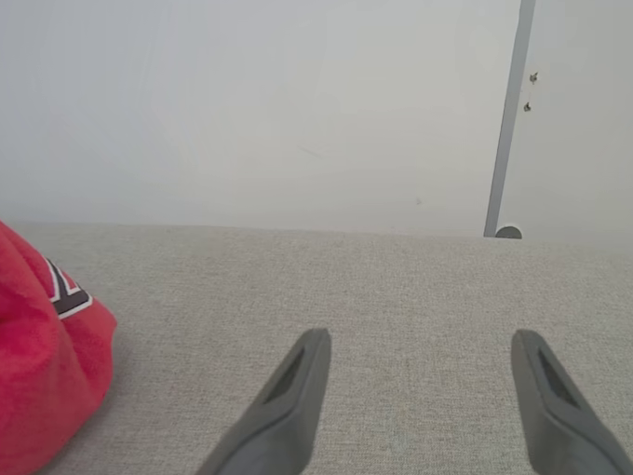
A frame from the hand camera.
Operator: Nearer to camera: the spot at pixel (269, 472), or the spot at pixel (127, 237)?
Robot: Comparing the spot at pixel (269, 472) with the spot at pixel (127, 237), the nearer to the camera is the spot at pixel (269, 472).
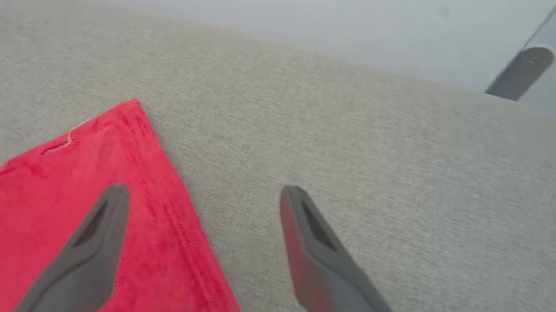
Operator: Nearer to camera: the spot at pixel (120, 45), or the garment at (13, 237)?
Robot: Comparing the spot at pixel (120, 45) with the garment at (13, 237), the nearer to the camera is the garment at (13, 237).
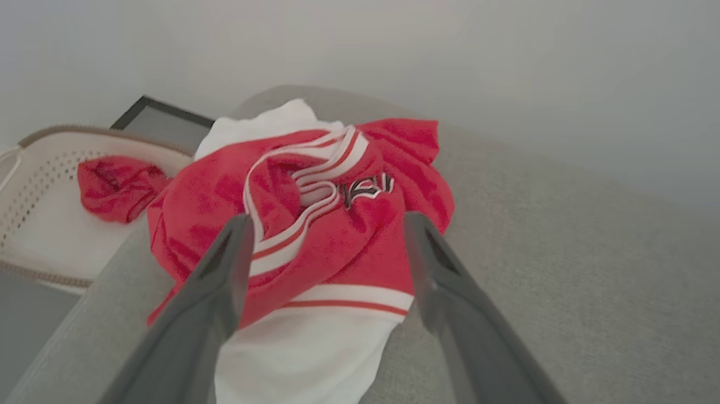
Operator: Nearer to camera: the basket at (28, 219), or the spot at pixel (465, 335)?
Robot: Comparing the basket at (28, 219) with the spot at pixel (465, 335), the nearer to the camera is the spot at pixel (465, 335).
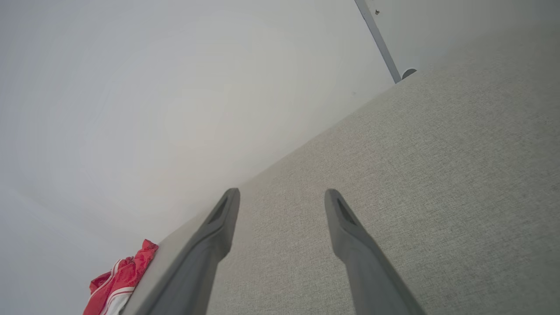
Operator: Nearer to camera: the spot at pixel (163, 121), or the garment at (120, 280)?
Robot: Comparing the spot at pixel (163, 121) with the garment at (120, 280), the nearer to the camera is the garment at (120, 280).
